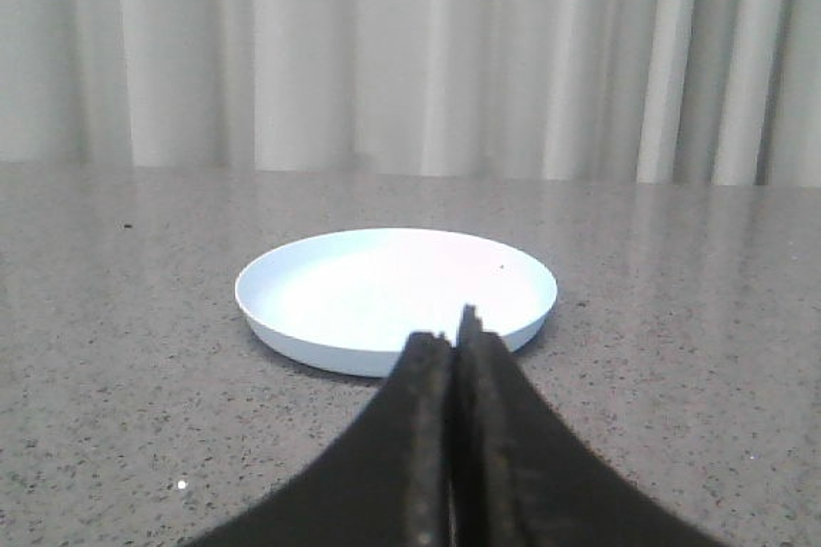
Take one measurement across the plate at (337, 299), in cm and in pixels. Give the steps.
Actual size ≈ 17.3 cm
Opposite edges: (237, 301), (553, 301)
Apparent size = 553 - 237 = 316 px
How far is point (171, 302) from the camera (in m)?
0.421
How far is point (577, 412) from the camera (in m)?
0.318
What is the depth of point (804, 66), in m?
0.761
